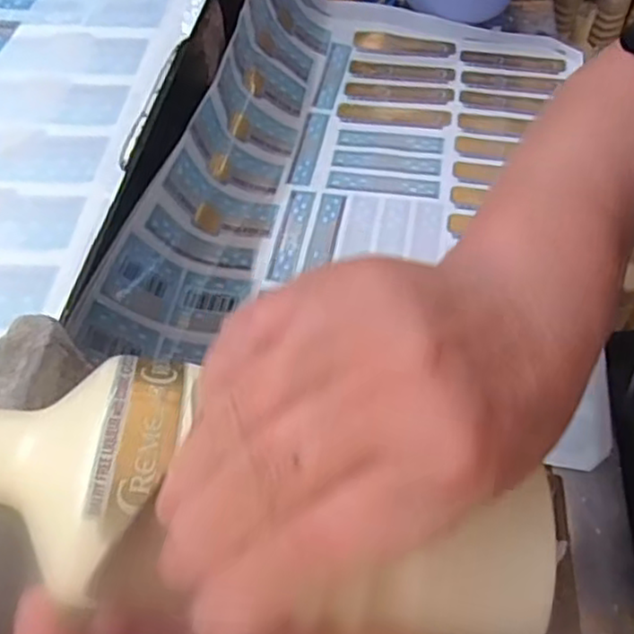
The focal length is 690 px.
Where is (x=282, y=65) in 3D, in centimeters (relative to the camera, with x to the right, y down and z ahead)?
(-2.8, -20.9, 55.4)

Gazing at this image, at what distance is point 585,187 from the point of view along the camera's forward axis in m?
0.25

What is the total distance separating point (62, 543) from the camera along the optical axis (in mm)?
227

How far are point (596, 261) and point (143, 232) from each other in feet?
0.97

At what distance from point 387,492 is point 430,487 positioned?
10mm

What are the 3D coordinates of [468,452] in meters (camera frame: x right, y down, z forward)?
(0.035, 0.030, 0.157)

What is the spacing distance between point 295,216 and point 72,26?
0.613 feet

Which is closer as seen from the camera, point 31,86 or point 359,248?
point 31,86

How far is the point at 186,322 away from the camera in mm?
447

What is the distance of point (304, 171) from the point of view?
521 mm

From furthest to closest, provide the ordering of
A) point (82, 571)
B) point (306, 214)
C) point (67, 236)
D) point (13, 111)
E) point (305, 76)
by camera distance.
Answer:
point (305, 76), point (306, 214), point (13, 111), point (67, 236), point (82, 571)

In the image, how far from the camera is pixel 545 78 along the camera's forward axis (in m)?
0.57

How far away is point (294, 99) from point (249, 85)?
4.7 centimetres

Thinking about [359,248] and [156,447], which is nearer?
[156,447]

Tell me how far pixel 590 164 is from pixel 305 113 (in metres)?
0.33

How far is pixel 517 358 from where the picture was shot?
193mm

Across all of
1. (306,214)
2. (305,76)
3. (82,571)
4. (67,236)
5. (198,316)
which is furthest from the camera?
(305,76)

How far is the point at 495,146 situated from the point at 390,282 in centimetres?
38.9

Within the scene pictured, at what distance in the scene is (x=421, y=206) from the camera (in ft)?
1.61

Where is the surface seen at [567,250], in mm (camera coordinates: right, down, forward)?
(88, -23, 232)

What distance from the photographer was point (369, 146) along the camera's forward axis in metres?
0.53

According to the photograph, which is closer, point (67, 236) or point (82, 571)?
point (82, 571)

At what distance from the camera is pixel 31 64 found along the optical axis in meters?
0.40
